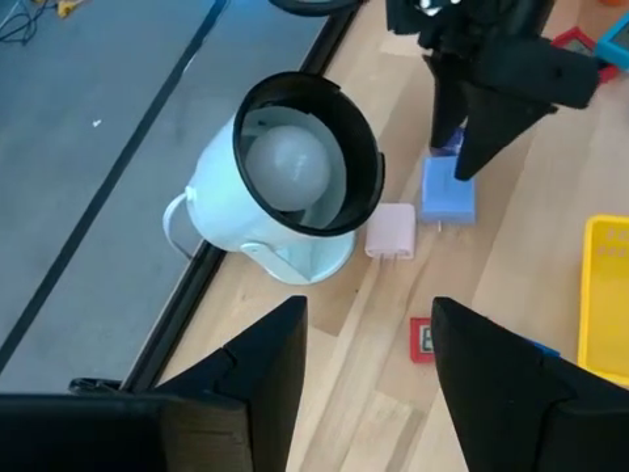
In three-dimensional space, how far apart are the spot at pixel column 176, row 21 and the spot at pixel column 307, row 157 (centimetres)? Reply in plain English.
Straight line: 212.3 cm.

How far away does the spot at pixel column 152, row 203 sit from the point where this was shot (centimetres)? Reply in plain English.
About 164.6 cm.

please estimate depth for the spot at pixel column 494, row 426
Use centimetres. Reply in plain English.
The camera is 7.2 cm from the spot at pixel column 494, row 426.

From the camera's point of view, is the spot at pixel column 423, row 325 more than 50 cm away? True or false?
False

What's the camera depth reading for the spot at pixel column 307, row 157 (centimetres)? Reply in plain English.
It's roughly 28.4 cm from the lens.

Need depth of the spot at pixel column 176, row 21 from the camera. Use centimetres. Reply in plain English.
Somewhere near 205.2 cm.

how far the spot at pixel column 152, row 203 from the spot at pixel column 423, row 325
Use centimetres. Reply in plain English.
About 149.6 cm, straight-line.

